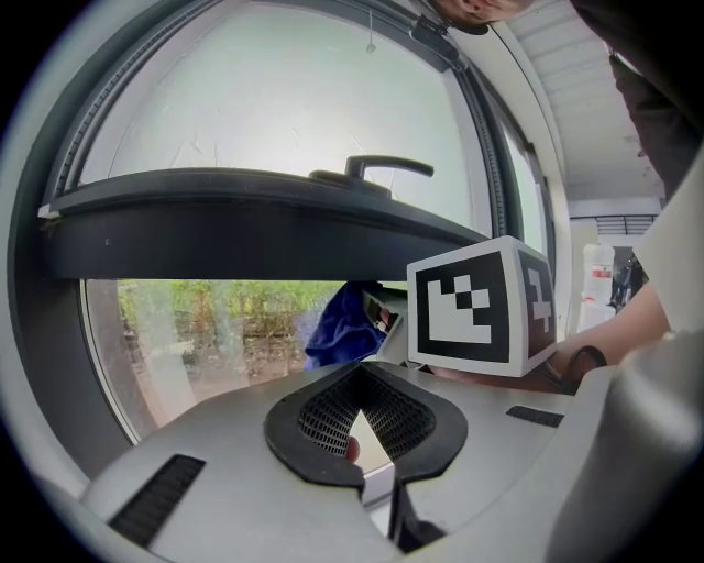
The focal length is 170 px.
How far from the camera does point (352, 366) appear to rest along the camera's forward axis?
0.314 feet

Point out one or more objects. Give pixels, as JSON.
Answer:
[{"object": "cloth", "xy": [347, 324]}]

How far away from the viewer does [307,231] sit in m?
0.149

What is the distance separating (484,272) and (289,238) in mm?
148

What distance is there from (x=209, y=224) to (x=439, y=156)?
0.460 m

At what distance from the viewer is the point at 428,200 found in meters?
0.312

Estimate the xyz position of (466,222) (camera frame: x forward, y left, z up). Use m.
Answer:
(0.392, -0.291, 0.157)

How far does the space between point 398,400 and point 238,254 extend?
0.556ft

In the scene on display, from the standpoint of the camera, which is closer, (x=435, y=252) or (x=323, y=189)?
(x=323, y=189)

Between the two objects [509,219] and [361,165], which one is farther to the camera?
[509,219]

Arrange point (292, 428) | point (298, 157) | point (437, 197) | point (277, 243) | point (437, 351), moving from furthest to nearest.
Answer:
point (437, 197)
point (298, 157)
point (277, 243)
point (437, 351)
point (292, 428)

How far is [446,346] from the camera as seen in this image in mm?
75

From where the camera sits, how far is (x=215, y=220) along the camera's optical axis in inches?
4.74

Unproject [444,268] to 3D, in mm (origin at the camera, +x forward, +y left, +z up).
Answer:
(80, -44, 6)

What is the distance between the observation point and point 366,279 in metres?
0.202

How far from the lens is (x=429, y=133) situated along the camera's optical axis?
0.303 m

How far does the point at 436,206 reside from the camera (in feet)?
1.070

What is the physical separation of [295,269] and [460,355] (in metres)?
0.149
